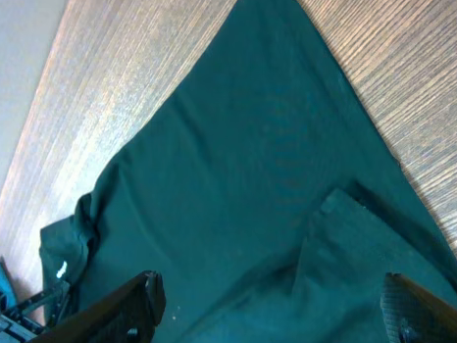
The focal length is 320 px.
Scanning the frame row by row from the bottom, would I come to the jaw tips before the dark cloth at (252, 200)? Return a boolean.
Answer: true
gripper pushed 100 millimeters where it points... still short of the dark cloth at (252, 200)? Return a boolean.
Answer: true
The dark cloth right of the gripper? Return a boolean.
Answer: false
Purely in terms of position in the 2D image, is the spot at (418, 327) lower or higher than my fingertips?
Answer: lower
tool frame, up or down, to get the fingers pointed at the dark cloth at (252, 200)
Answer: down
